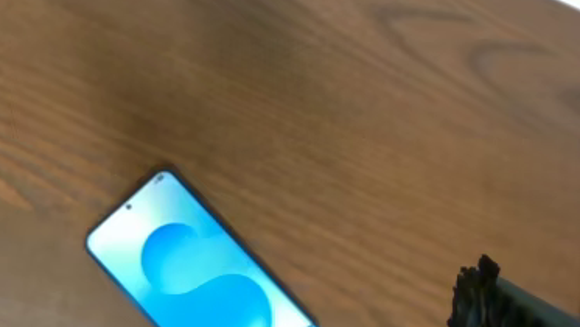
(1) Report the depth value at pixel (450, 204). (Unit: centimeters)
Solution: 42.7 centimetres
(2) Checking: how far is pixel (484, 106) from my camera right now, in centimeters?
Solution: 46.7 centimetres
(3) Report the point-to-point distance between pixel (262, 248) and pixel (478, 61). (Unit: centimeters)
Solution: 27.0 centimetres
